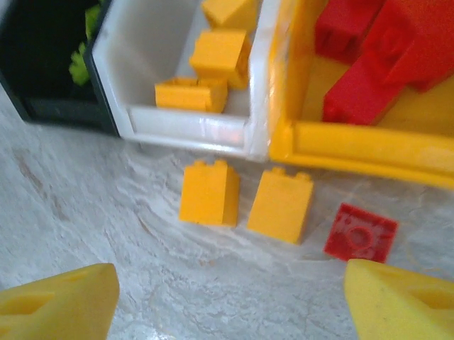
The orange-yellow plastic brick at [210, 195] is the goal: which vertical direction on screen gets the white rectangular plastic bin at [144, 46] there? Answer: Down.
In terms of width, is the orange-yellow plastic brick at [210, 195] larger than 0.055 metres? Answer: Nope.
